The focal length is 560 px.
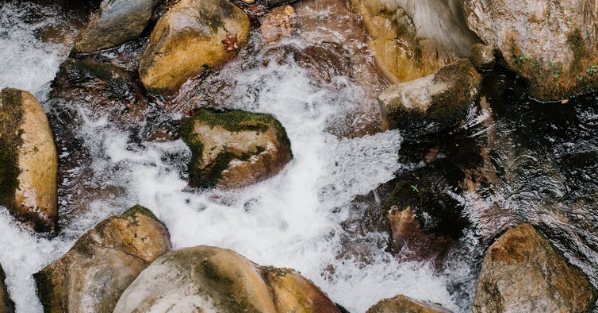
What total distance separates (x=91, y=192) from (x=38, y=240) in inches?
26.5

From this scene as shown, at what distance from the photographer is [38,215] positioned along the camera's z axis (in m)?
5.32

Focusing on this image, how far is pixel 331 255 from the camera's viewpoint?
17.5 ft

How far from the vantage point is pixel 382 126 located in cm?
590

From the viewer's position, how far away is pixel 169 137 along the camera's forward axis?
6.03 meters

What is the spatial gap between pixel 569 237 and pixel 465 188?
950 mm

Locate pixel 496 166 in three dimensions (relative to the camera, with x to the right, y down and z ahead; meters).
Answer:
(1.86, 0.09, 5.40)

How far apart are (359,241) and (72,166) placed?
3.06 metres

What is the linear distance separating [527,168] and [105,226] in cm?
392

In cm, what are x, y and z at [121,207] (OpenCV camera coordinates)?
(-178, 51, 558)

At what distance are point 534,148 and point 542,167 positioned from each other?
0.20m

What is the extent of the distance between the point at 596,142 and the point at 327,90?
2.70m

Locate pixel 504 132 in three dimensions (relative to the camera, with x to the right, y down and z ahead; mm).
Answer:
(1978, -235, 5504)

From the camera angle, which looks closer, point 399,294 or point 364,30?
point 399,294

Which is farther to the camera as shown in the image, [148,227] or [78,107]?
[78,107]

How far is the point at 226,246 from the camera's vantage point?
5.36m

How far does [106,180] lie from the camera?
575 centimetres

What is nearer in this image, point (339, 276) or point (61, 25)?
point (339, 276)

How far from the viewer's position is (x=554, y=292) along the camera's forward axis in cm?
451

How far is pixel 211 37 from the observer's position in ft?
20.9

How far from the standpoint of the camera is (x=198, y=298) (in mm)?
4112
